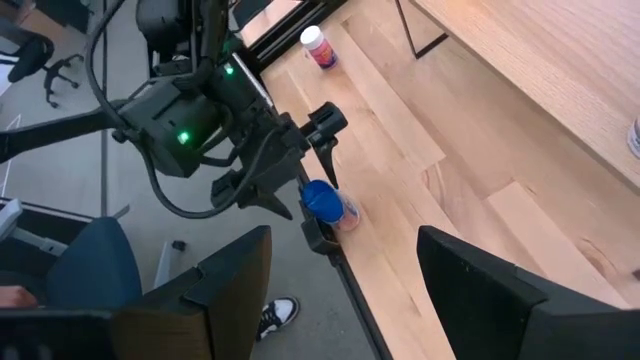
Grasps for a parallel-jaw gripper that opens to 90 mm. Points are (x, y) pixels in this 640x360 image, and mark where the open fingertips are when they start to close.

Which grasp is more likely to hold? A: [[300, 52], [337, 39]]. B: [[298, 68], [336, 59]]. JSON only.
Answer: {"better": "A", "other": "misses"}

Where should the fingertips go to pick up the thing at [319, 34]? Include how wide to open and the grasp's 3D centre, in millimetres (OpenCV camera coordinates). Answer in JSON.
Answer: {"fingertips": [[305, 56], [330, 36]], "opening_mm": 57, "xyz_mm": [3, -244, 584]}

